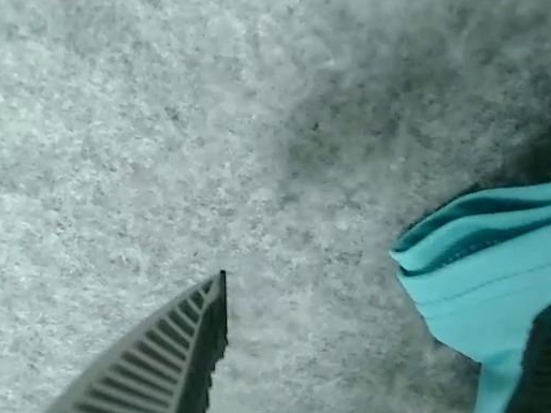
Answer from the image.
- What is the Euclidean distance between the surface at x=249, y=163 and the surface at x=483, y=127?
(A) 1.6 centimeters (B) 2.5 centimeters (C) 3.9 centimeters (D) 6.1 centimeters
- D
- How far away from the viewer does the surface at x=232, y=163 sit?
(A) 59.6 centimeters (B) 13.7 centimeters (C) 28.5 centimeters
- B
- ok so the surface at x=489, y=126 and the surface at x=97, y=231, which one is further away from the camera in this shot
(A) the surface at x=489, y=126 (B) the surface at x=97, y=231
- B
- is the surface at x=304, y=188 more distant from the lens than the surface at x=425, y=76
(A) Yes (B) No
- A
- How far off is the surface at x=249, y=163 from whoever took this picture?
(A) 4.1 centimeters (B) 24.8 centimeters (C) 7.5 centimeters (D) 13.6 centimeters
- D
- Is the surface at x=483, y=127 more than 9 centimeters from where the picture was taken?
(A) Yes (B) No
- A
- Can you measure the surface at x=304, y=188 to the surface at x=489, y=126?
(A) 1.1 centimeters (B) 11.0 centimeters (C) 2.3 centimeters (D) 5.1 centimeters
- D
